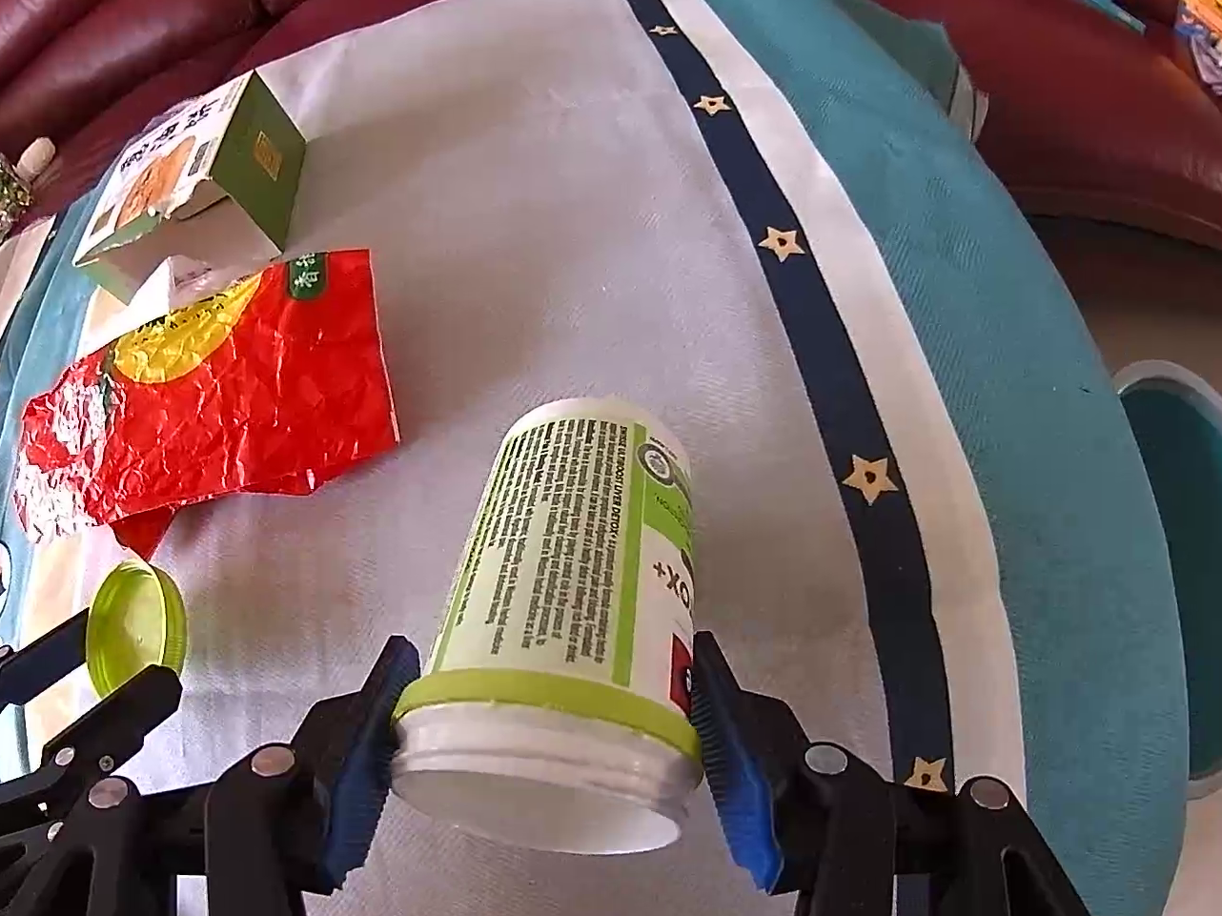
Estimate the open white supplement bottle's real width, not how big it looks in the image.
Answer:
roughly 4.6 cm
